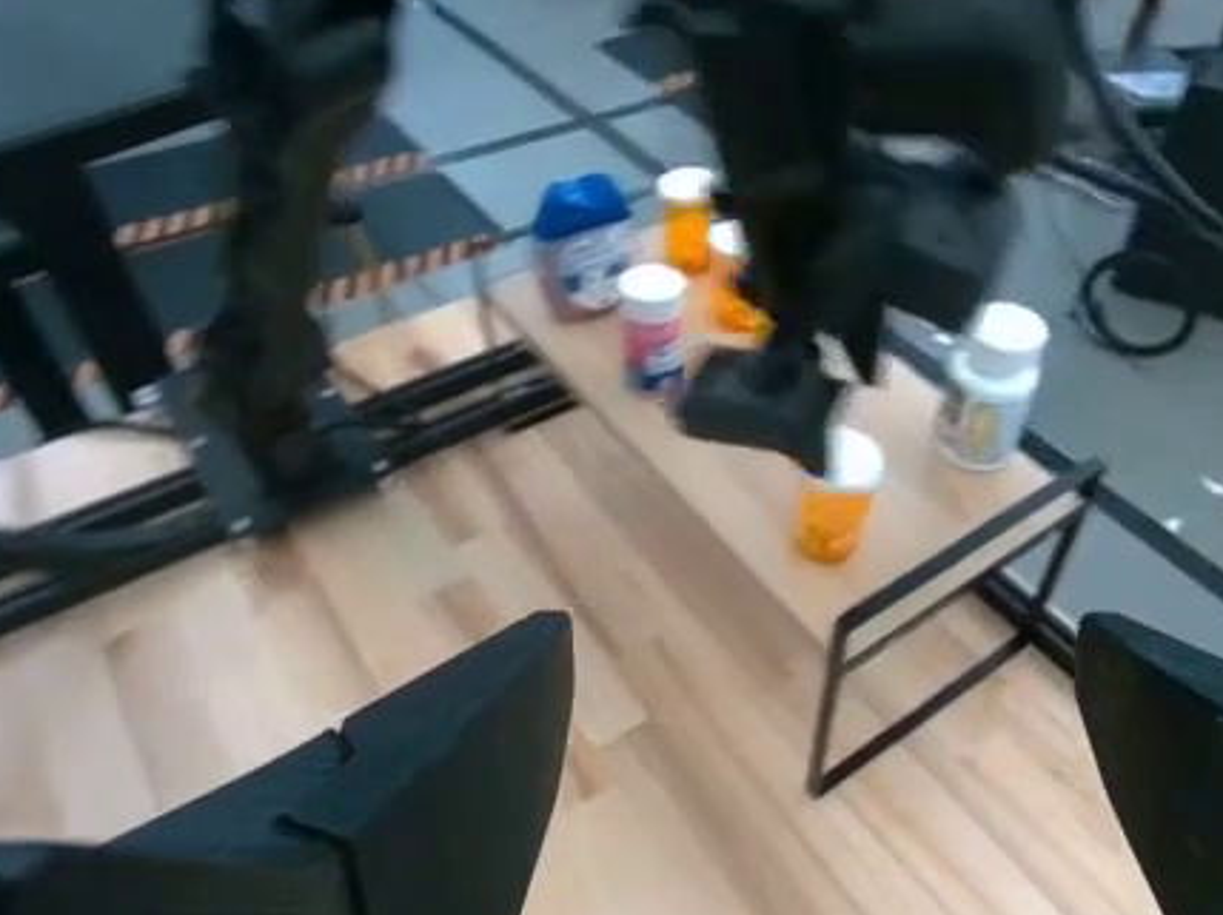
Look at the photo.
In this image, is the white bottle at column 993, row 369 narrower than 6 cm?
Yes
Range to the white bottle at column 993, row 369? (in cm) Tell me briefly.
It's about 51.8 cm away.
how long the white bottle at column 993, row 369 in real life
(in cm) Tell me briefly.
About 10.1 cm.
